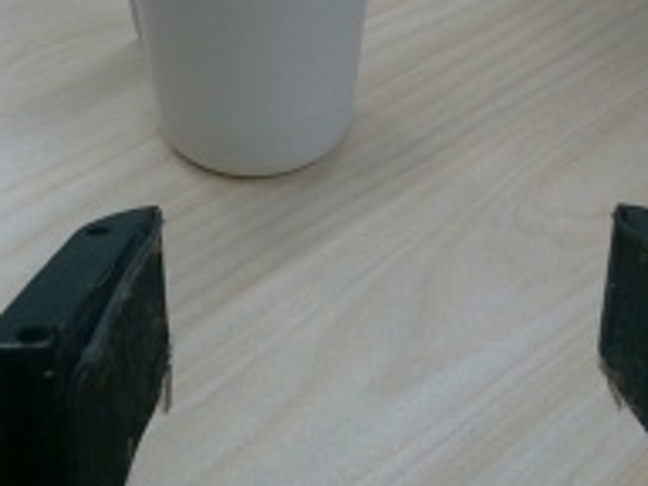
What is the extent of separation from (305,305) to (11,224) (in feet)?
0.316

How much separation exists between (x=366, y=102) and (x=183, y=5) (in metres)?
0.096

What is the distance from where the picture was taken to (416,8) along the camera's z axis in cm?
32.2

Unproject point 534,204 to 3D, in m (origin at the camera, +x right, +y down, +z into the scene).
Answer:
(0.070, -0.013, 0.244)

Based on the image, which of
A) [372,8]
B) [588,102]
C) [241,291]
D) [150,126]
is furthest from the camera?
[372,8]

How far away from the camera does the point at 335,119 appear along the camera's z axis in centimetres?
23.9

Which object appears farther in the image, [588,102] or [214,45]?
[588,102]

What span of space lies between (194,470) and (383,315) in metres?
0.067

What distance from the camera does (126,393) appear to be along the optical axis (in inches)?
3.35

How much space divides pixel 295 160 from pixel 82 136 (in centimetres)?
7.8

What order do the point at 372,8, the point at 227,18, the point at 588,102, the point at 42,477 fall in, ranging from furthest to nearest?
the point at 372,8, the point at 588,102, the point at 227,18, the point at 42,477

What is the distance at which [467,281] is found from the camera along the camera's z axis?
0.726 ft

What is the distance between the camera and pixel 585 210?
242mm

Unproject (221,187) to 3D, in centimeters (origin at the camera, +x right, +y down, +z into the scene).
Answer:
(-3.4, -1.9, 24.4)

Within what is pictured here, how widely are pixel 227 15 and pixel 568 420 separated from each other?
140 mm

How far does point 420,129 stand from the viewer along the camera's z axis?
0.267 meters

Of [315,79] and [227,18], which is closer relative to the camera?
[227,18]

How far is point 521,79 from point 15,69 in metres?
0.200

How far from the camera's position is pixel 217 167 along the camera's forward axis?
24.1 centimetres

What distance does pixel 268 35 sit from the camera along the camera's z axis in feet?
0.648

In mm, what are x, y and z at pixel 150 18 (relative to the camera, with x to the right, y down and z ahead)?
(-51, -66, 213)

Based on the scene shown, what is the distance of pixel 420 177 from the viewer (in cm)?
25.1

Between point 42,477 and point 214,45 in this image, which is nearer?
point 42,477
